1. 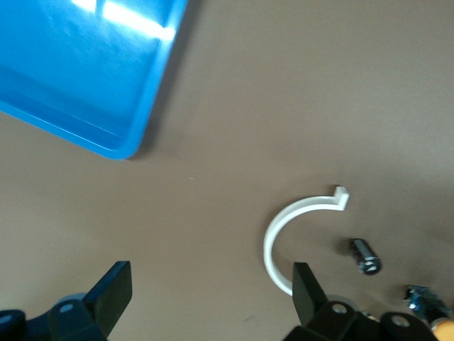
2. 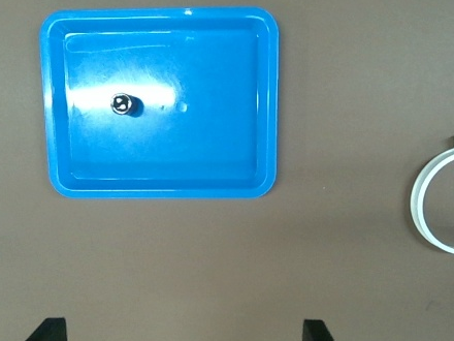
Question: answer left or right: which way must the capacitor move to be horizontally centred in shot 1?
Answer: left

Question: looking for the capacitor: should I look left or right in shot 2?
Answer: left

